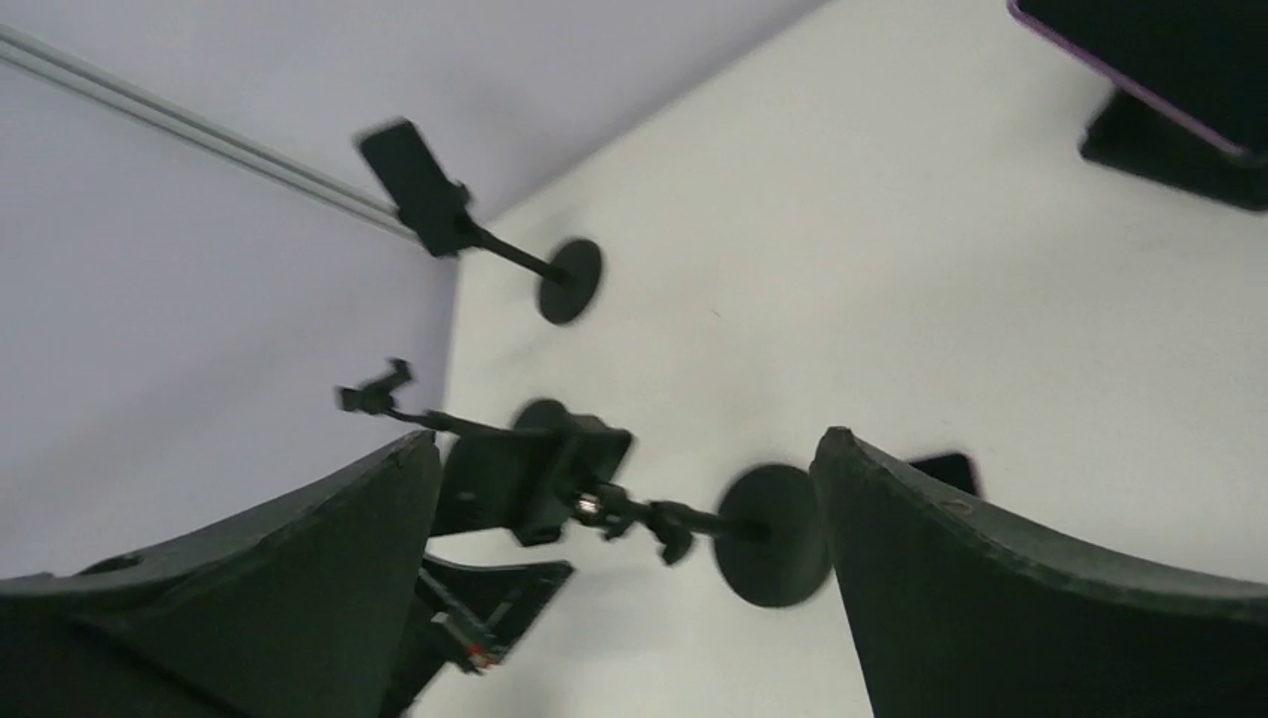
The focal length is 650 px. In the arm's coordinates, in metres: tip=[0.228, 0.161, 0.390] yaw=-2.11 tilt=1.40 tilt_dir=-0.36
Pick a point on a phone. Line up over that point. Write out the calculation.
Phone: pixel (1177, 51)
Going straight down, the gripper lands at: (1065, 577)
Offset right in the image ~ 0.134 m
Offset up in the image ~ 0.227 m
Image right, in the arm's axes = (cos(yaw), sin(yaw)) = (cos(-2.11), sin(-2.11)) = (-0.513, -0.858)
Image up, in the arm's axes = (-sin(yaw), cos(yaw)) = (0.858, -0.513)
Move = offset right * image right + offset up * image up = 0.134 * (-0.513, -0.858) + 0.227 * (0.858, -0.513) = (0.126, -0.231) m
New position = tip + move = (0.228, 0.161) + (0.126, -0.231) = (0.354, -0.070) m
Length of the move = sqrt(0.126**2 + (-0.231)**2) = 0.263 m
Already lined up (within 0.02 m)? 0.263 >= 0.02, so no
